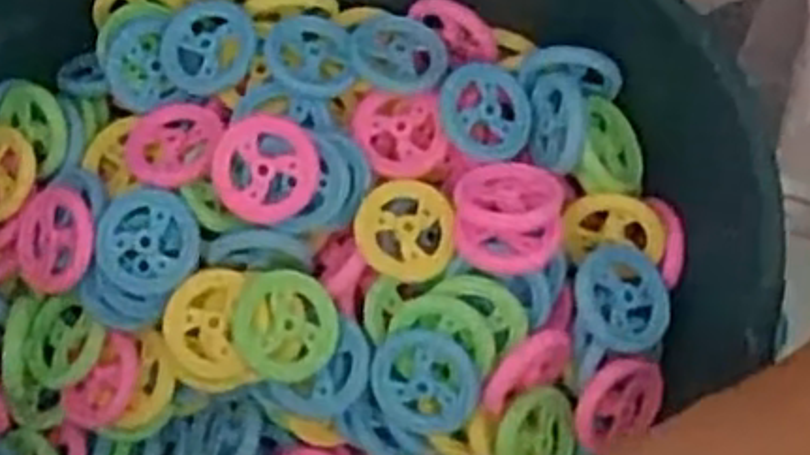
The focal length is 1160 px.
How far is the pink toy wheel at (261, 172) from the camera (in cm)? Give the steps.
Opposite edges: (265, 113), (265, 225)
Actual size ≈ 3.1 cm
Size in pixels = 225 - 113 = 112 px
Depth = focal length · actual size / size in pixels = 1160 · 3.1 / 112 = 32.1 cm
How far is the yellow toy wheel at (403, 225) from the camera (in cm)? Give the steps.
Opposite edges: (404, 179), (404, 283)
Actual size ≈ 3.0 cm
Size in pixels = 283 - 179 = 104 px
Depth = focal length · actual size / size in pixels = 1160 · 3.0 / 104 = 33.5 cm
